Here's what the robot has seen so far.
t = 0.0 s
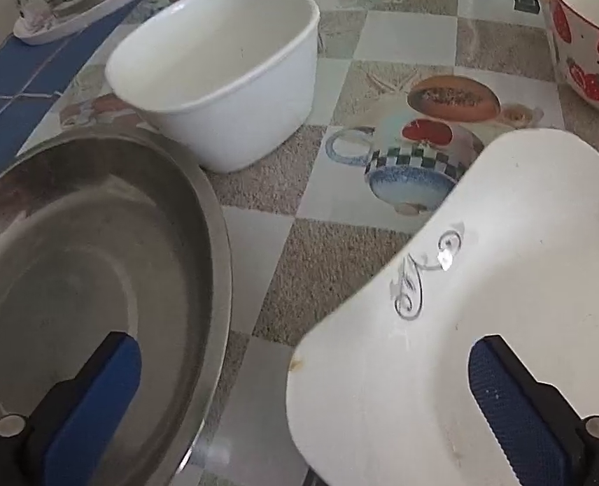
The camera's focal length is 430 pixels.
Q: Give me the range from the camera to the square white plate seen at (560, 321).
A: 146 mm
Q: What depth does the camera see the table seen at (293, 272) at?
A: 192 mm
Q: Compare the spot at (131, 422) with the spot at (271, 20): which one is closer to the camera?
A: The spot at (131, 422)
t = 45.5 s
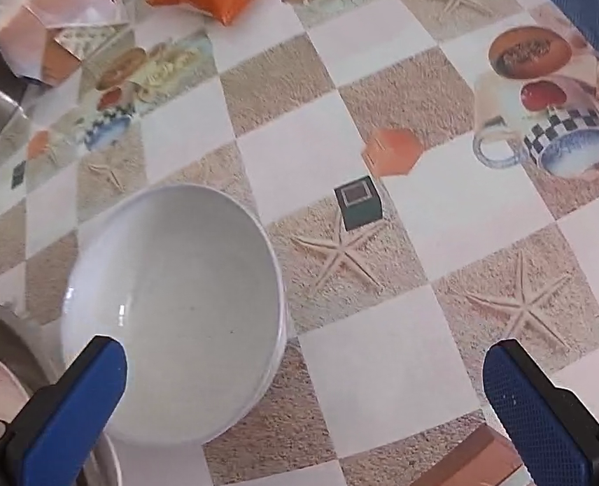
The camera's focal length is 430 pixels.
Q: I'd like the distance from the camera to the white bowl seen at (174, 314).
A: 211 mm
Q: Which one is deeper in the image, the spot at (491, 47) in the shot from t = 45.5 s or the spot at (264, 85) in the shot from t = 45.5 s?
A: The spot at (264, 85) in the shot from t = 45.5 s
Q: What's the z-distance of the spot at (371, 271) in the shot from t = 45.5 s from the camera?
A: 200 mm
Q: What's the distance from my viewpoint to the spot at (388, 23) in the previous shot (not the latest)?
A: 273 mm
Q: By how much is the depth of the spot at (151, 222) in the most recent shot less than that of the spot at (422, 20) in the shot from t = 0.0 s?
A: 71 mm
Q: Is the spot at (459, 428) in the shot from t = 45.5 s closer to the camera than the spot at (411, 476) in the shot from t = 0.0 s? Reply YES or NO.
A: NO
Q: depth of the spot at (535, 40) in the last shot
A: 204 mm
